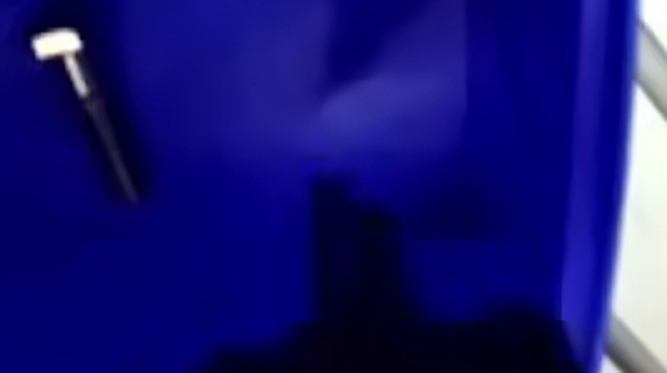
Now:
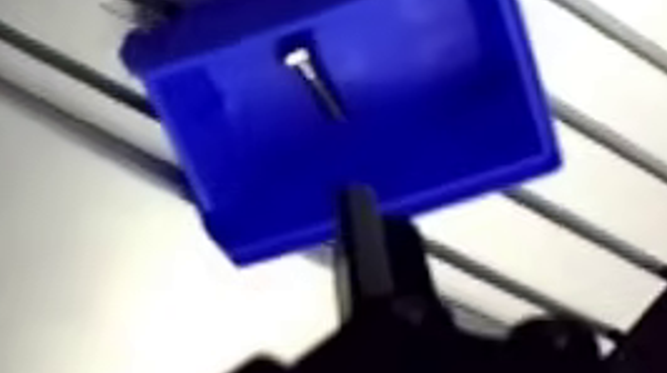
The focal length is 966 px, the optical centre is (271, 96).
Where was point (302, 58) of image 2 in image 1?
[69, 48]
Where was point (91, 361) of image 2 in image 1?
out of view
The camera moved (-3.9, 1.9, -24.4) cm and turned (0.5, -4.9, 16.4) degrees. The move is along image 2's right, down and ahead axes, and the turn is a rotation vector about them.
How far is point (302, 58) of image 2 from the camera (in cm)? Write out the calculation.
In image 1: (69, 48)
Lens distortion: small
With the camera's turn undone = (69, 48) rotated by (-0.5, 4.9, -16.4) degrees = (149, 103)
Disparity in x = 149 - 302 = -153 px
Pixels from centre = 149 - 271 = -122 px
Depth = (focal length * move right - pixels from centre * move ahead) / disparity = (966 * (-3.9) - (-122) * (-24.4)) / (-153) = (-3767.4 - 2976.8) / (-153) = -6744.2 / (-153) = 44.1 cm
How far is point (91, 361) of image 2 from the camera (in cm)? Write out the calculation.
In image 1: out of view, so can't triangulate
Depth by eye ~ 52.7 cm
